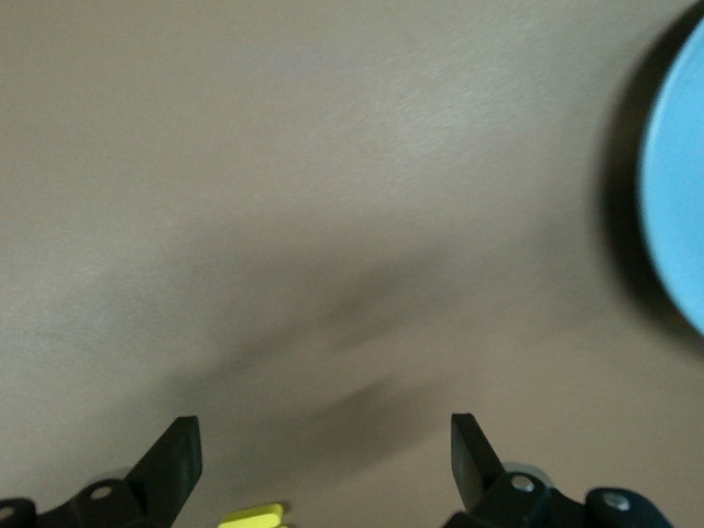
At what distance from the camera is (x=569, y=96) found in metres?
0.20

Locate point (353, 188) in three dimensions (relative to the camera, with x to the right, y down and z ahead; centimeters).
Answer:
(0.0, -3.7, 20.4)

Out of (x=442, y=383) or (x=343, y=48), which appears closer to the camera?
(x=343, y=48)

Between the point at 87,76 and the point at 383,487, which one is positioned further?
the point at 383,487

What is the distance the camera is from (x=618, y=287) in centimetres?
21.1

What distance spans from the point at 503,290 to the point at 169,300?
0.547 feet

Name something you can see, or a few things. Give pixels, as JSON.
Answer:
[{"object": "yellow letter", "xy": [250, 515]}]

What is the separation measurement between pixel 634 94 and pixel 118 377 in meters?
0.29

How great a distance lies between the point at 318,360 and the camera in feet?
0.71

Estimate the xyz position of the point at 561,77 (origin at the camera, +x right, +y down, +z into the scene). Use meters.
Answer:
(0.096, -0.087, 0.195)

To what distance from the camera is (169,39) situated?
19.2 centimetres

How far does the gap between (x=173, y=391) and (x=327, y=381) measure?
3.17 inches

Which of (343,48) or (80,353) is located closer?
(343,48)

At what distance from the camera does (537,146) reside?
0.20 meters

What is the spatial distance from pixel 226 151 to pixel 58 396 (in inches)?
6.15

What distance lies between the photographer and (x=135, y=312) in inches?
8.41

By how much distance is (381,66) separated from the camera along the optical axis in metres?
0.20

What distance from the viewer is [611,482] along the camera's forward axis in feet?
0.75
